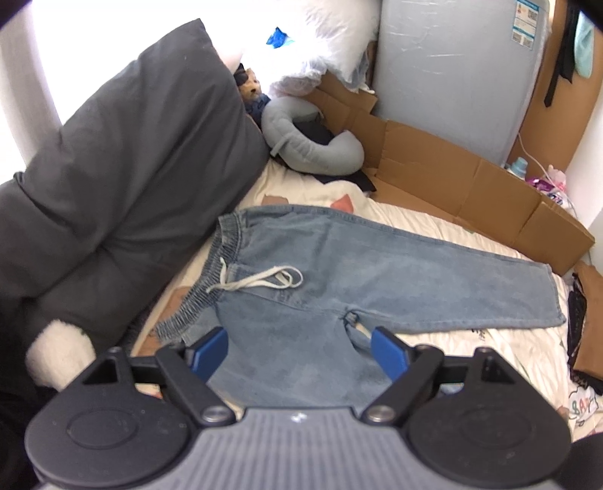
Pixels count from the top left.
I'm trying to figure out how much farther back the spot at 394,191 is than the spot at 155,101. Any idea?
445 millimeters.
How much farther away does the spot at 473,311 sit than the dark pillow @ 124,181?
146 millimeters.
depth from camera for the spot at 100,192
376 millimeters.
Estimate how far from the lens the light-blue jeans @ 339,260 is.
631 millimeters.
